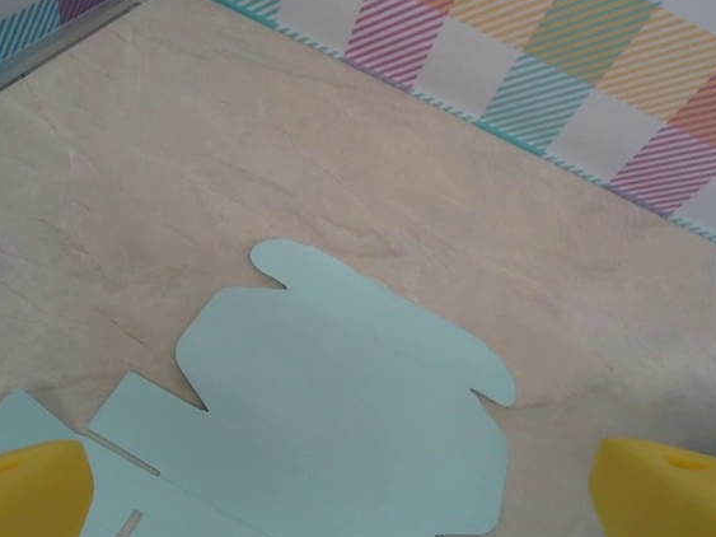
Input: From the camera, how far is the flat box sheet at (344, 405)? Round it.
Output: ~0.30 m.
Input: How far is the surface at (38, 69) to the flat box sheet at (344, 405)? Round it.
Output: ~0.35 m.
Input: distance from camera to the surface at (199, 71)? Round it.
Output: ~0.46 m.
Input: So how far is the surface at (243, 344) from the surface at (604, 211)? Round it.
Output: ~0.43 m.
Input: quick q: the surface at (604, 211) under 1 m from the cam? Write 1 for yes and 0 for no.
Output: 1
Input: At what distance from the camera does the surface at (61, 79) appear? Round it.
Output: ~0.39 m.
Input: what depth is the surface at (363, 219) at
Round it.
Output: ~0.41 m.
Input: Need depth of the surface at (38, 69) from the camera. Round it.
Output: ~0.39 m.
